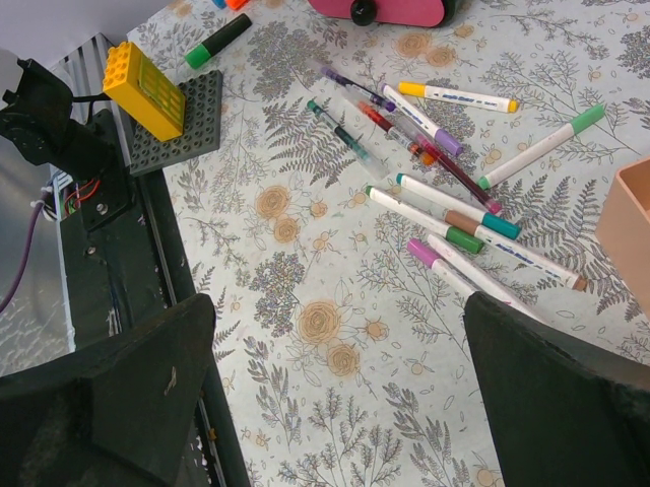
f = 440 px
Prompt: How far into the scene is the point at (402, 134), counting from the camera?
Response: About 17.2 inches

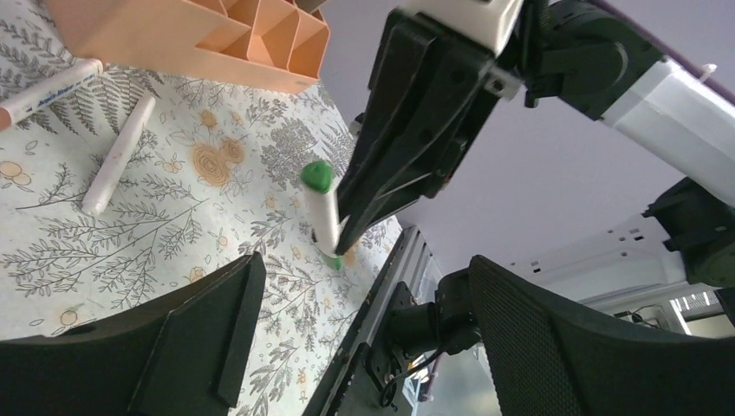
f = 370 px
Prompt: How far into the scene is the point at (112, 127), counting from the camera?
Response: About 11.1 inches

